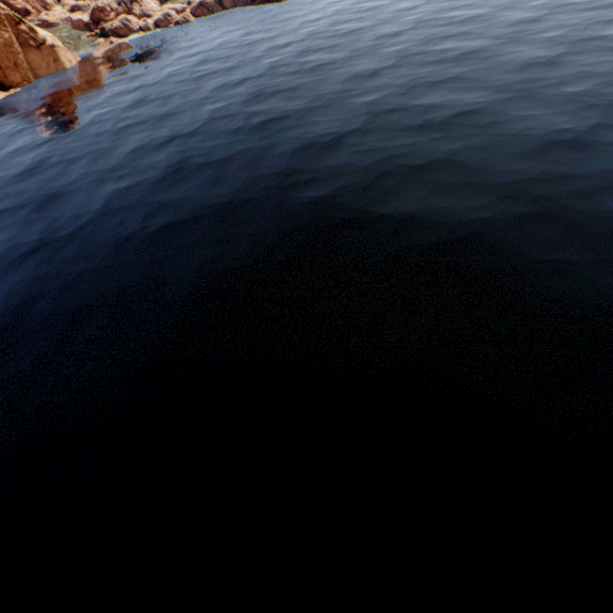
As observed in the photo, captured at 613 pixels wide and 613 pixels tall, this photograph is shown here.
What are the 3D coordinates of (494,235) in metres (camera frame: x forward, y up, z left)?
(20.87, 4.33, -11.52)

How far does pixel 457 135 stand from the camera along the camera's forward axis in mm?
30348

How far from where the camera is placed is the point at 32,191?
3557 cm

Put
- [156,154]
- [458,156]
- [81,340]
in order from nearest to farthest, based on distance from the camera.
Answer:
1. [81,340]
2. [458,156]
3. [156,154]

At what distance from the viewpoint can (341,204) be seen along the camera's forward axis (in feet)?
83.9

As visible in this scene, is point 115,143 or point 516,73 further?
point 115,143

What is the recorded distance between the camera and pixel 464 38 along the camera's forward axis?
163ft

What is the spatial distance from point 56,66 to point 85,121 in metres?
47.3

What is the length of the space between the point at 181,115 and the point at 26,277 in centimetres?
3059

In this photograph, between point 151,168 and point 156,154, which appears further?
point 156,154

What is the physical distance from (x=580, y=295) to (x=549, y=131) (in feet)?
62.1

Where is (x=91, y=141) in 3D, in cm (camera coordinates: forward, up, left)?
(4352, 2083, 2715)

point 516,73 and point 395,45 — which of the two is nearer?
point 516,73

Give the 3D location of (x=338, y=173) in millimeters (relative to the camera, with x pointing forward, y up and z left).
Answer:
(28806, 11149, -2660)

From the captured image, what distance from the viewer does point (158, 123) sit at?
44.4m

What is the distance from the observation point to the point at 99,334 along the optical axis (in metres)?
20.2

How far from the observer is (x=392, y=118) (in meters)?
34.8

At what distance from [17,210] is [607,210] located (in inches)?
1881

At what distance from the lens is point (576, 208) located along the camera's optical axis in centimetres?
2145

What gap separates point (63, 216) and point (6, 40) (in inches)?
2821

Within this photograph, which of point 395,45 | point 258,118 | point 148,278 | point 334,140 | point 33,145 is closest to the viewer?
point 148,278

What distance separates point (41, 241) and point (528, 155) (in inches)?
1557

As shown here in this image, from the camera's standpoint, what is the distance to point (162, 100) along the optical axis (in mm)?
51063
